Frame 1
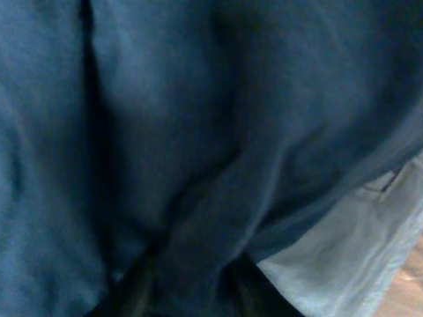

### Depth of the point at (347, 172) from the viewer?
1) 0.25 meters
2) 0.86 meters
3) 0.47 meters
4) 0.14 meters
4

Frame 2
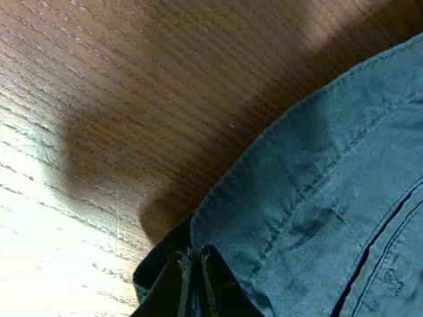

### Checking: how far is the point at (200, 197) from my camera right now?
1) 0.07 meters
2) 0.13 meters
2

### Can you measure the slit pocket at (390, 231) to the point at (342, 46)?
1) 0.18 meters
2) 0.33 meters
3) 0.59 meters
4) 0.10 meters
4

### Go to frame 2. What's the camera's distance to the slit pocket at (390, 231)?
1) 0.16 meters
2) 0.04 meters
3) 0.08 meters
1

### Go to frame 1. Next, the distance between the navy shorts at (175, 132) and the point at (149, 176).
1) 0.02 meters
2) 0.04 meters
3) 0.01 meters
1

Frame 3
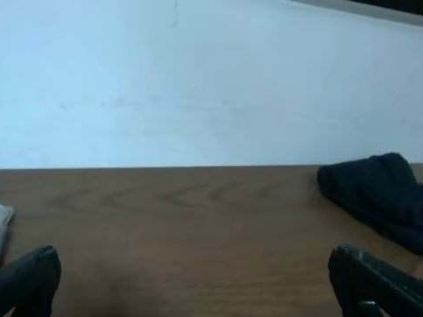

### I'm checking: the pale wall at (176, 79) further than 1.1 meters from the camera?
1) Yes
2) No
2

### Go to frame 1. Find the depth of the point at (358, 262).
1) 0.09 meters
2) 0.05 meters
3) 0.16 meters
3

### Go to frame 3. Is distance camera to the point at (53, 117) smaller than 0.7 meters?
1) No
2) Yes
2

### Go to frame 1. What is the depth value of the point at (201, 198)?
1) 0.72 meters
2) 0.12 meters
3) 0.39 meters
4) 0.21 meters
2

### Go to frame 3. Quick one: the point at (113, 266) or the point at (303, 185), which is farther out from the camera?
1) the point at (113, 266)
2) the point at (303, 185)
2

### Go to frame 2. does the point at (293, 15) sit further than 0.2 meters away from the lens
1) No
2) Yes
1

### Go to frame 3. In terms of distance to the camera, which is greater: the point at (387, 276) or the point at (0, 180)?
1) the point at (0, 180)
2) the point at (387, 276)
1

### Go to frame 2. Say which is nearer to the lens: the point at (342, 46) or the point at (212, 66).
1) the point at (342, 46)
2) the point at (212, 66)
2

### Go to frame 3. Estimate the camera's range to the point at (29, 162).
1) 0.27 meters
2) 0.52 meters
2

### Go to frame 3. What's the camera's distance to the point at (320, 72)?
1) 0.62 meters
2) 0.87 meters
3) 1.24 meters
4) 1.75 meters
1

